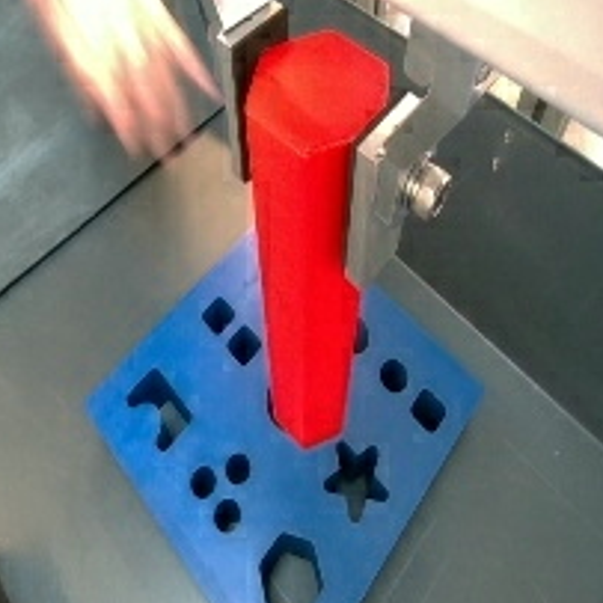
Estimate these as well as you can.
Tell which is farther away: point (491, 509) or point (182, 84). Answer: point (182, 84)
camera to the block near (197, 396) distance pls Answer: 36.4 cm
Let me check the distance from the block near (197, 396) to point (331, 19). Answer: 26.5 cm
How far does the camera sit from point (78, 191)? Answer: 49.6 cm
